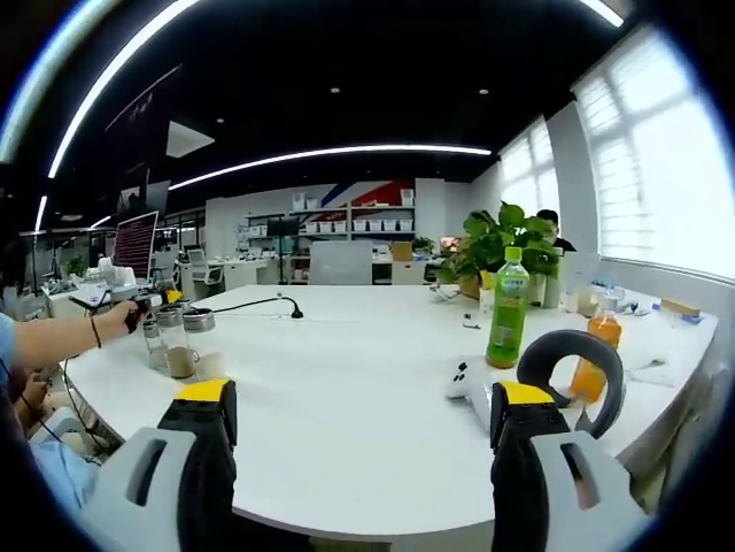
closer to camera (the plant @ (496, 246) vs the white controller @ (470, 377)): the white controller
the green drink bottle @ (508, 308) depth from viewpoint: 0.357 m
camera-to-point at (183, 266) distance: 3.344 m
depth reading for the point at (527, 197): 2.807 m
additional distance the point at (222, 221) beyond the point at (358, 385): 4.771 m
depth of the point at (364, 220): 5.344 m
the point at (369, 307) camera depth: 0.848 m
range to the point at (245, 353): 0.450 m
